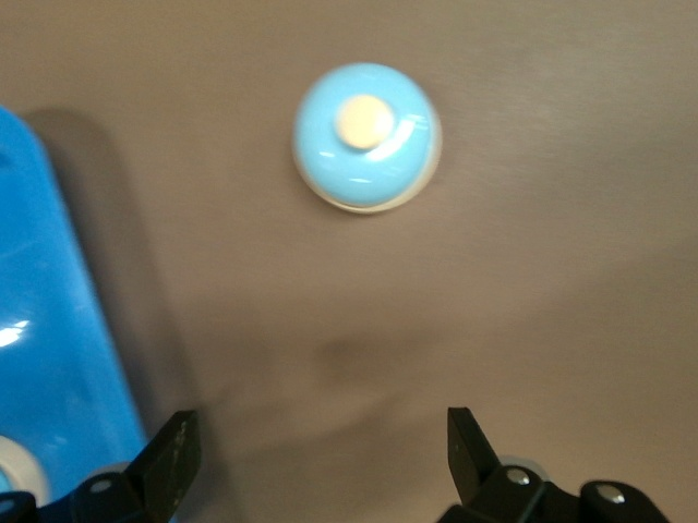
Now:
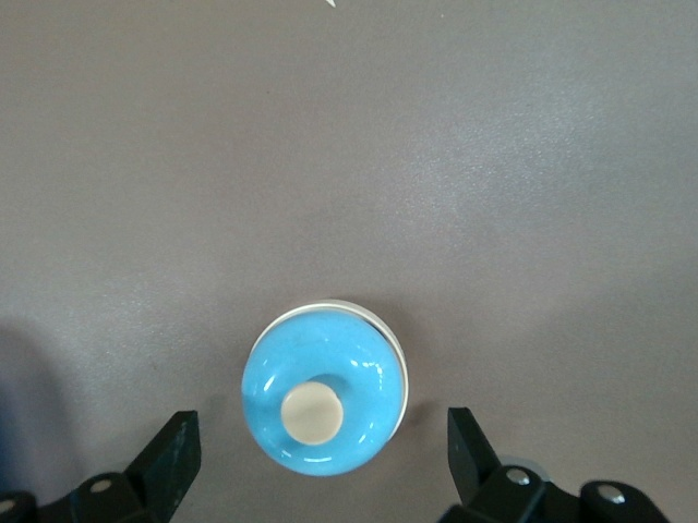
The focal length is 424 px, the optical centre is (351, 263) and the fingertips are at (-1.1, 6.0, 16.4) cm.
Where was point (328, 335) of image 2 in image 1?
[375, 78]
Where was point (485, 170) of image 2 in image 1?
out of view
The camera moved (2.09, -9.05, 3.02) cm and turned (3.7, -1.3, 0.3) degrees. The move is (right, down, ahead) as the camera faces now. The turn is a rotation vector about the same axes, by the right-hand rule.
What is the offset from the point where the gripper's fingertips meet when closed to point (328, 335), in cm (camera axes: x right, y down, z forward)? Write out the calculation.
In image 1: (375, 78)
Lens distortion: small
With the camera's turn undone = (375, 78) rotated by (-3.7, 1.3, -0.3) degrees = (383, 109)
Shift in y = 109 - 335 = -226 px
Pixels from centre = 109 - 263 = -154 px
Depth = (focal length * move down - pixels from centre * move ahead) / shift = (424 * (-9.05) - (-154) * 3.02) / (-226) = (-3837.2 - (-465.08)) / (-226) = -3372.12 / (-226) = 14.9 cm
Right of the camera = (x - centre x) * depth / focal length = (328 - 351) * 14.9 / 424 = -0.8 cm
Down from the camera = (y - centre y) * depth / focal length = (335 - 263) * 14.9 / 424 = 2.5 cm
From the fingertips = (right, down, depth) - fingertips = (-0.8, 2.5, 14.9) - (-1.1, 6.0, 16.4) = (0.3, -3.5, -1.5) cm
Is that point where the fingertips would close? no
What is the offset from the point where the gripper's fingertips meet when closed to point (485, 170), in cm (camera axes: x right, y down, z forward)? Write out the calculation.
In image 1: out of view, so can't triangulate
Estimated depth ≈ 16.8 cm
Right of the camera = (x - centre x) * depth / focal length = (485 - 351) * 16.8 / 424 = 5.3 cm
Down from the camera = (y - centre y) * depth / focal length = (170 - 263) * 16.8 / 424 = -3.7 cm
From the fingertips = (right, down, depth) - fingertips = (5.3, -3.7, 16.8) - (-1.1, 6.0, 16.4) = (6.4, -9.7, 0.4) cm
Is that point where the fingertips would close? no
